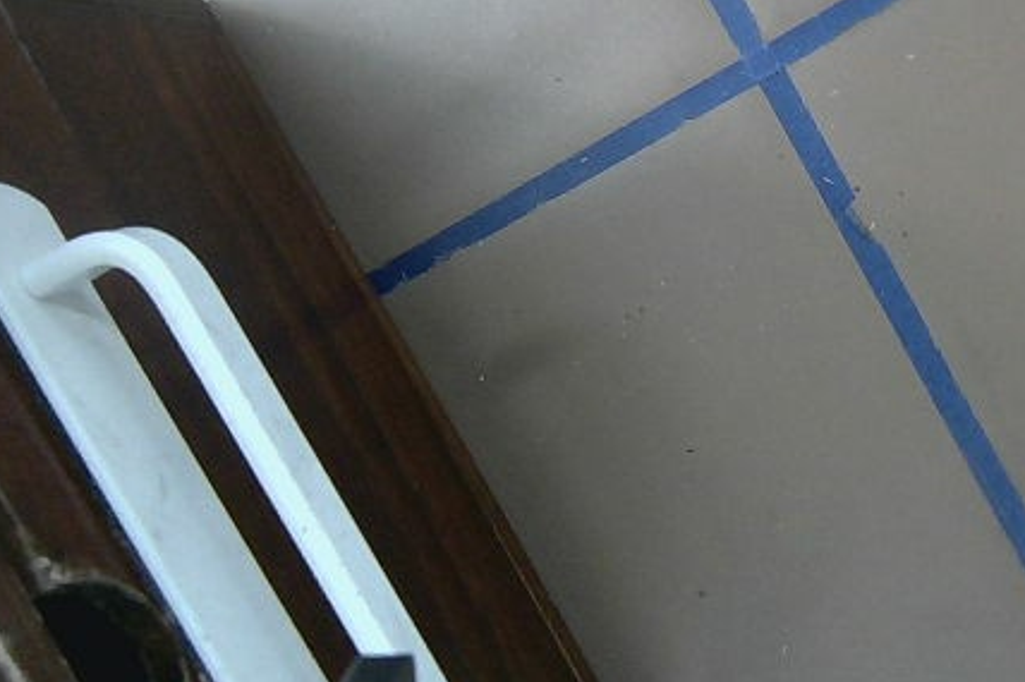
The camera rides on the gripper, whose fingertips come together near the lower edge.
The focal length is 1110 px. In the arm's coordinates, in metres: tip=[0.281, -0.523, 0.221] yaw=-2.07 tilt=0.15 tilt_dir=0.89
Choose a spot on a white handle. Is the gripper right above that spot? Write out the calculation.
White handle: pixel (34, 276)
Where the gripper would land: (800, 389)
Offset right in the image ≈ -0.154 m
Offset up in the image ≈ 0.054 m
Image right, in the arm's axes = (cos(yaw), sin(yaw)) = (cos(-2.07), sin(-2.07)) = (-0.479, -0.878)
Image up, in the arm's axes = (-sin(yaw), cos(yaw)) = (0.878, -0.479)
Move = offset right × image right + offset up × image up = -0.154 × (-0.479, -0.878) + 0.054 × (0.878, -0.479) = (0.121, 0.109) m
Goal = tip + move = (0.281, -0.523) + (0.121, 0.109) = (0.402, -0.414) m
Length of the move = √(0.121² + 0.109²) = 0.163 m
Lined up (within 0.02 m)? 0.163 ≥ 0.02, so no
